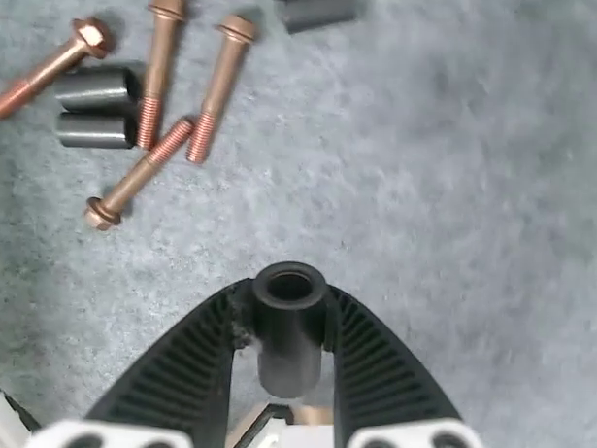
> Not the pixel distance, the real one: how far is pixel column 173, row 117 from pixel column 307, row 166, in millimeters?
The distance is about 75mm.
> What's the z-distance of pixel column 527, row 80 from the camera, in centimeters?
Approximately 22.0cm.
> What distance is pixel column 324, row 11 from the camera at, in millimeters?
I'd say 202mm.
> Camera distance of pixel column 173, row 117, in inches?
It's 9.1in away.
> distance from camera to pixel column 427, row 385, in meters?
Approximately 0.089m.
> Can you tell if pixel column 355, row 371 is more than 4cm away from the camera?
Yes.
